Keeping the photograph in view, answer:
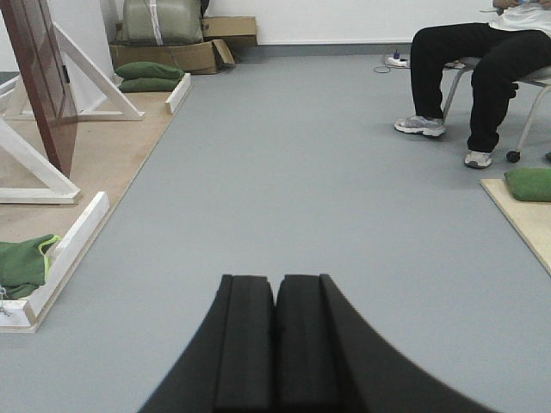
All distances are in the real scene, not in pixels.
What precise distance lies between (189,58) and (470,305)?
9.434 feet

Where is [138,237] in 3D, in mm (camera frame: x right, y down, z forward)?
(-524, 175, 1650)

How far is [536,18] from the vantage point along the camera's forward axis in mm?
2017

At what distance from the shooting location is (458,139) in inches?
93.14

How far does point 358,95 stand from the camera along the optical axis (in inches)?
119.70

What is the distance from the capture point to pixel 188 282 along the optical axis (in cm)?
142.7

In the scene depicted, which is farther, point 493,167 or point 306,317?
point 493,167

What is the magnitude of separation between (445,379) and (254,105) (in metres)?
2.178

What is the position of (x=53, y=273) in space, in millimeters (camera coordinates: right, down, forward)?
(-704, 261, 1377)

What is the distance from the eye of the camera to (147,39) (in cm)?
338.0

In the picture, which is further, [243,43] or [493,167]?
[243,43]

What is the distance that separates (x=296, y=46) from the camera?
3968 millimetres

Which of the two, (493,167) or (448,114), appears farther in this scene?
(448,114)

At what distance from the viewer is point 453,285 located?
4.596 feet

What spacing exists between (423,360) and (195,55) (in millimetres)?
2964

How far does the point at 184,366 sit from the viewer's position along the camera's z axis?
9.5 centimetres

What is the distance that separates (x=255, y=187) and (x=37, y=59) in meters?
1.068
